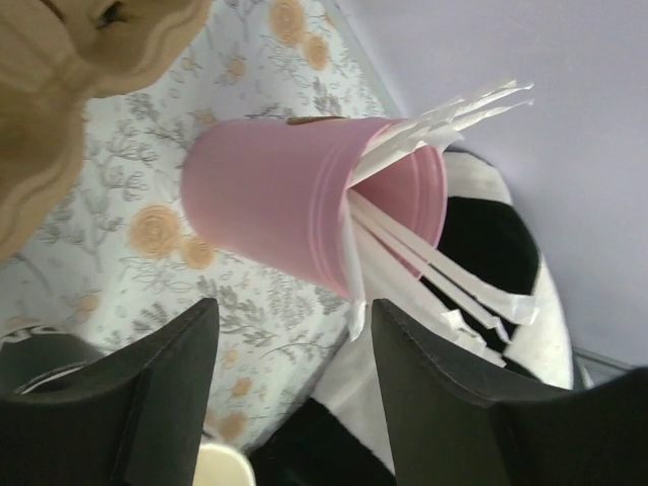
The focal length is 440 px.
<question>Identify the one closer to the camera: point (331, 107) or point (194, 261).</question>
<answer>point (194, 261)</answer>
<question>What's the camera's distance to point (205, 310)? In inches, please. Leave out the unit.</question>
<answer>5.0</answer>
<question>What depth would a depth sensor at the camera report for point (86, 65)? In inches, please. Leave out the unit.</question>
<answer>7.9</answer>
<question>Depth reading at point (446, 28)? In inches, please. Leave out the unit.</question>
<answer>14.7</answer>
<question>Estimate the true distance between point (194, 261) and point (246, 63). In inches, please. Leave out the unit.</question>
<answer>6.3</answer>
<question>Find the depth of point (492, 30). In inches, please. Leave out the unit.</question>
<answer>13.9</answer>
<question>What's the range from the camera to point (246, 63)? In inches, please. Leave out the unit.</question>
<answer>13.3</answer>
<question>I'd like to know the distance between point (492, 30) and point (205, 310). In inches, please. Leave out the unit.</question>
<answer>13.3</answer>
